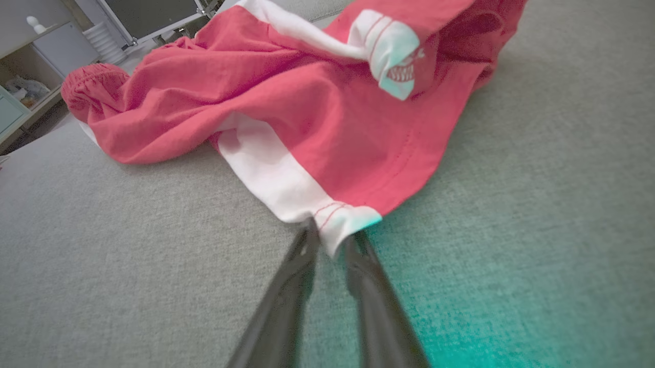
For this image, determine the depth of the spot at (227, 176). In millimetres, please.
144mm from the camera.
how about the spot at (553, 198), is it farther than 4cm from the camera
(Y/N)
Y
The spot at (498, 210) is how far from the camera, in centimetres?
About 10.0cm.
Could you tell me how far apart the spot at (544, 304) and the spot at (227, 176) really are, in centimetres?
It's about 15.1cm.
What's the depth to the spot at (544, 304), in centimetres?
7.9cm or so.
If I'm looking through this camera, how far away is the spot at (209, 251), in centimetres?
The spot at (209, 251) sits about 11.7cm away.
